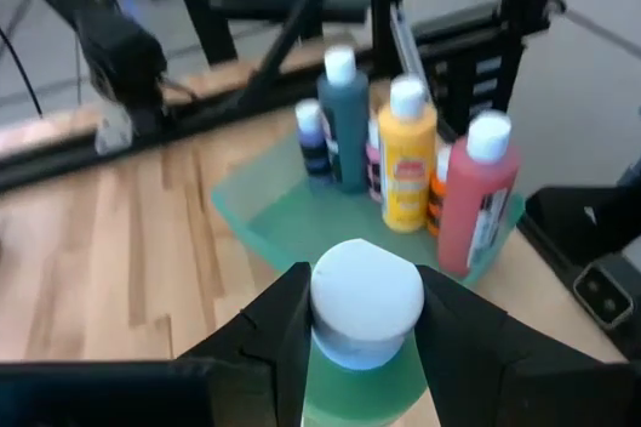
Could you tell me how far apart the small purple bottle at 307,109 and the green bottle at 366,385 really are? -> They're about 33.8 cm apart.
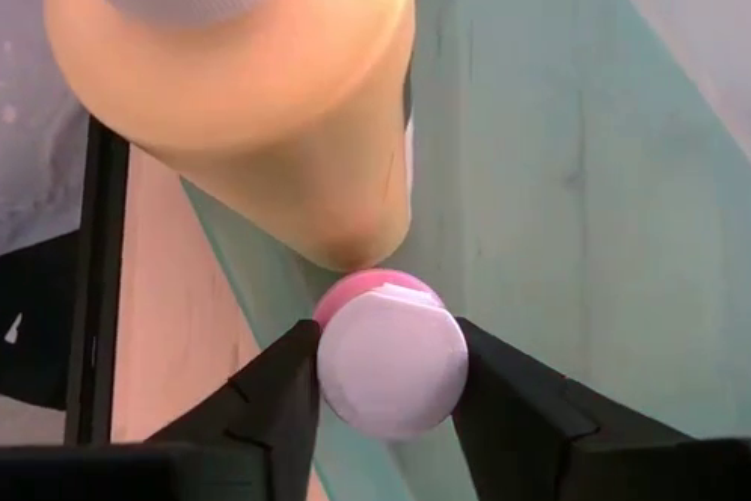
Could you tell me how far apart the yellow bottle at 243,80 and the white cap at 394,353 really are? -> They're about 5.3 cm apart.
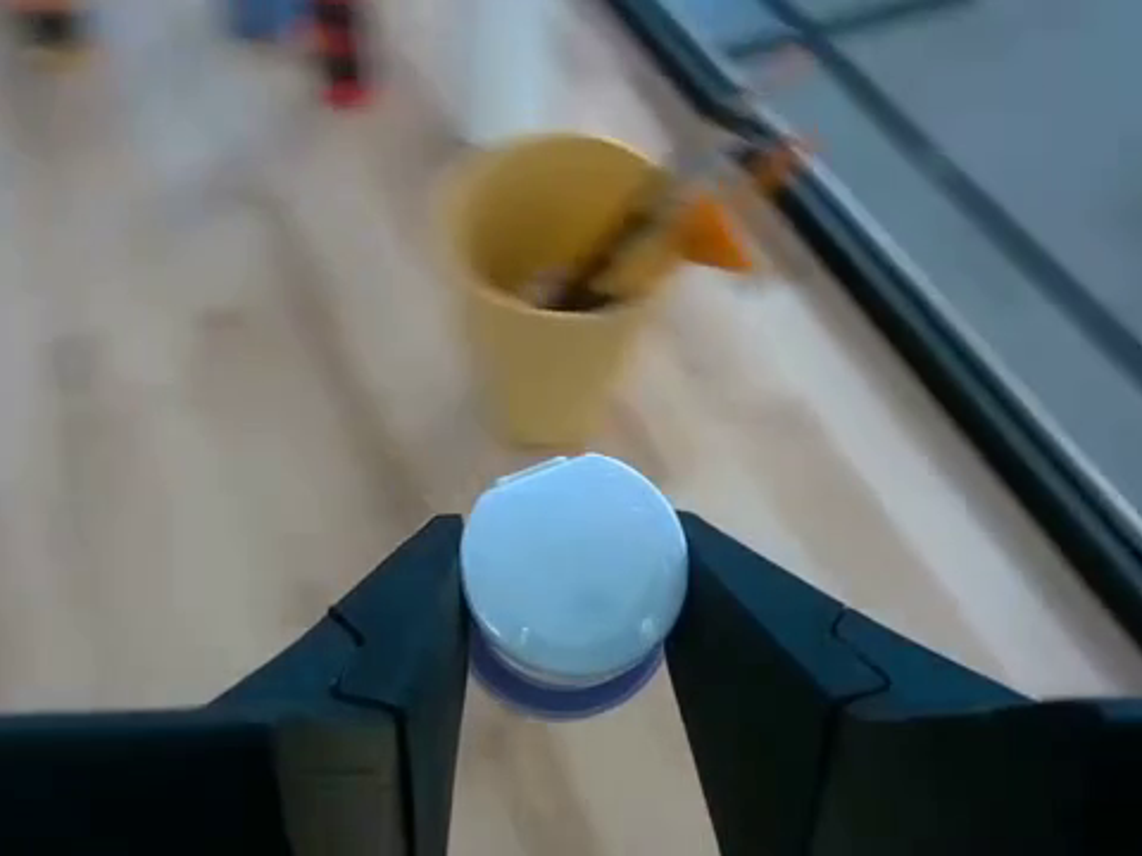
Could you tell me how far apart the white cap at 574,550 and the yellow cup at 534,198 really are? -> They're about 21.2 cm apart.
